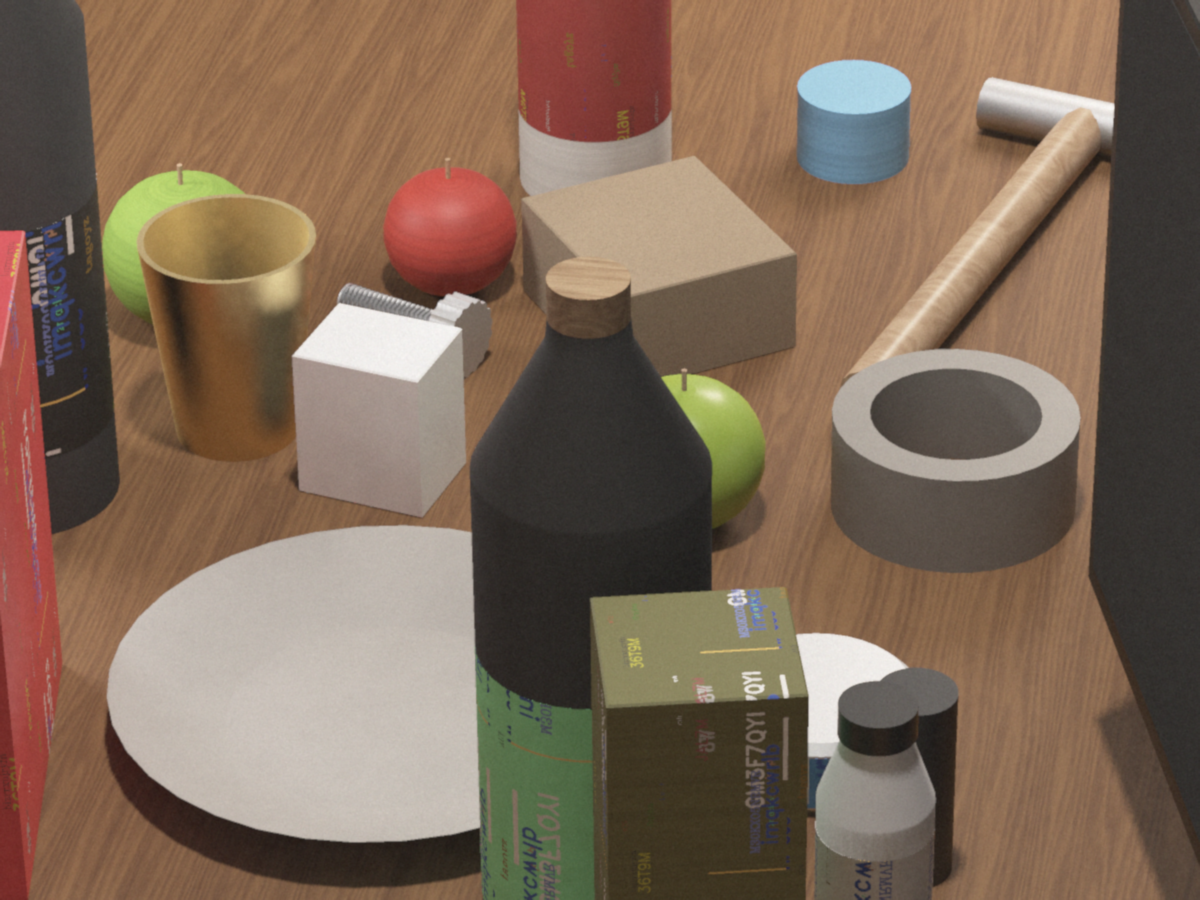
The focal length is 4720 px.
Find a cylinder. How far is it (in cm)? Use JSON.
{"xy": [853, 121], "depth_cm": 233.5}
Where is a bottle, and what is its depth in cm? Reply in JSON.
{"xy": [560, 540], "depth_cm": 167.6}
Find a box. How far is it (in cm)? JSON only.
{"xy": [379, 409], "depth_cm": 208.0}
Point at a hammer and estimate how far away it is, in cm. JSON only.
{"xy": [1007, 214], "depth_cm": 227.7}
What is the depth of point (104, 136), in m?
2.404
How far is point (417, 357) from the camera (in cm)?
208.0
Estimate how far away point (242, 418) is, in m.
2.128
